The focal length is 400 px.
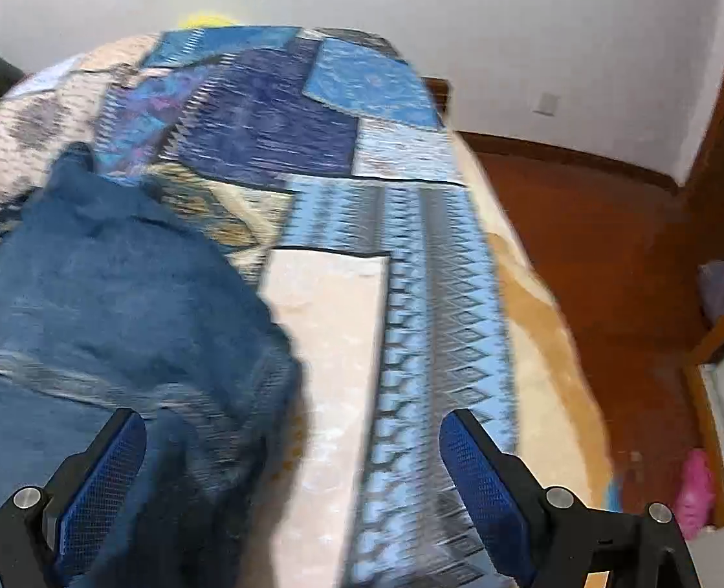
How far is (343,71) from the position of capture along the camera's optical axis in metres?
0.537

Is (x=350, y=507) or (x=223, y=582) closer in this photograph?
(x=223, y=582)

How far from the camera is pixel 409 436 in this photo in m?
0.207

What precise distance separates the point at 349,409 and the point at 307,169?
11.46 inches

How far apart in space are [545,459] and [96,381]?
23.9cm

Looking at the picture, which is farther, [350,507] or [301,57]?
[301,57]

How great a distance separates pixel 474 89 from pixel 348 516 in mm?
1505

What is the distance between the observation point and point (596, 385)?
0.854 m

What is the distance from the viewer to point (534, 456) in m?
0.201

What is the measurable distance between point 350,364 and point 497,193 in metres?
1.250

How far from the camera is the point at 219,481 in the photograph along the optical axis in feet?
0.448

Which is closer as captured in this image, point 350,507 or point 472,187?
point 350,507

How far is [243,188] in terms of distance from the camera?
38.5cm

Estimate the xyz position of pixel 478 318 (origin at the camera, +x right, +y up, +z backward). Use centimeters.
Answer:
(8.0, -1.6, -26.4)

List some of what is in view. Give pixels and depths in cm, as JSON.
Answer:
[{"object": "bed", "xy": [438, 295], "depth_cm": 27.8}, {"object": "jeans", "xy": [107, 322], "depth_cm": 16.4}]

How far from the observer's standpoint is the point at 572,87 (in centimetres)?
126.5

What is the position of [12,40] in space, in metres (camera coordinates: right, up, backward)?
(-1.312, 1.067, -0.876)

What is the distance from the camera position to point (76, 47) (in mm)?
1007
